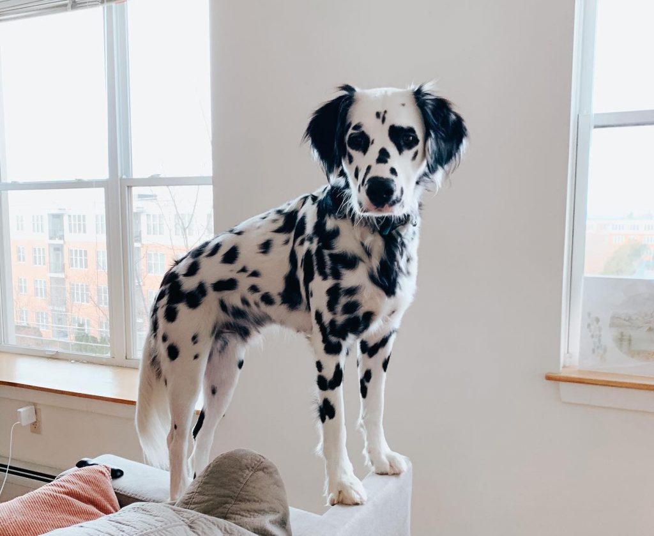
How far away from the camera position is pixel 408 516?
4.15 ft

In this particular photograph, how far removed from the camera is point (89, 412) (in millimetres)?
2408

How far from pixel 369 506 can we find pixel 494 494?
34.1 inches

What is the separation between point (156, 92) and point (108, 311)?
41.5 inches

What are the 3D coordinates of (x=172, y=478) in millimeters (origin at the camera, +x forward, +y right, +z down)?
(1254, -349, 477)

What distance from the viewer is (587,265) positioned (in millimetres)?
1754

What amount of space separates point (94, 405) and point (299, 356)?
38.9 inches

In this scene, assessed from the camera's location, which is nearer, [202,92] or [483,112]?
[483,112]

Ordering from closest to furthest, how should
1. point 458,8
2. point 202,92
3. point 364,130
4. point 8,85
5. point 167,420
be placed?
point 364,130 → point 167,420 → point 458,8 → point 202,92 → point 8,85

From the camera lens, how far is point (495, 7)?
1626 mm

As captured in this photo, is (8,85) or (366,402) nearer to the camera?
(366,402)

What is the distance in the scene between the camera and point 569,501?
1698mm

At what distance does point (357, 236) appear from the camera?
1.07 meters

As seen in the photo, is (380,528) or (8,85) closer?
(380,528)

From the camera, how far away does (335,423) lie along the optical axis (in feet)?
3.60

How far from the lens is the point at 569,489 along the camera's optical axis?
1.70 meters

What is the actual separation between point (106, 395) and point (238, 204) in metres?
0.97

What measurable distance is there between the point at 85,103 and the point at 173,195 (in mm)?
689

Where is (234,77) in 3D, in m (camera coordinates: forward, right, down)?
(2.01, -0.34, -0.69)

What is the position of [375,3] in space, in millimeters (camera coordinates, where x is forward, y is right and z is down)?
(1762, 155, -840)

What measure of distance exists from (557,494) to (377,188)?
127 cm

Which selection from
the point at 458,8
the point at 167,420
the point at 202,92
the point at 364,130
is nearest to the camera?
the point at 364,130

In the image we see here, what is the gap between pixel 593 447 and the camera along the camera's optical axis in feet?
5.46
